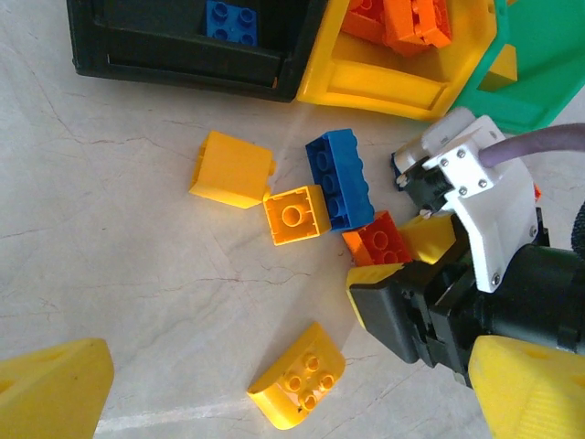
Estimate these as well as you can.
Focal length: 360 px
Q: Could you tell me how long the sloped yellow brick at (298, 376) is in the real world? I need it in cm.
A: It's about 6.1 cm long.
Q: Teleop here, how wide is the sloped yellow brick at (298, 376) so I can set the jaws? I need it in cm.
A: Probably around 3.6 cm.
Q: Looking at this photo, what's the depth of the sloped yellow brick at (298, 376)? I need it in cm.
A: Maybe 21.7 cm.
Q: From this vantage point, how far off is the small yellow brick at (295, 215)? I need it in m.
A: Close to 0.229 m.
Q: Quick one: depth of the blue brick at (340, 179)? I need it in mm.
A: It's about 229 mm away.
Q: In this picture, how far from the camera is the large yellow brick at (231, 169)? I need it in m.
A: The camera is 0.200 m from the large yellow brick at (231, 169).
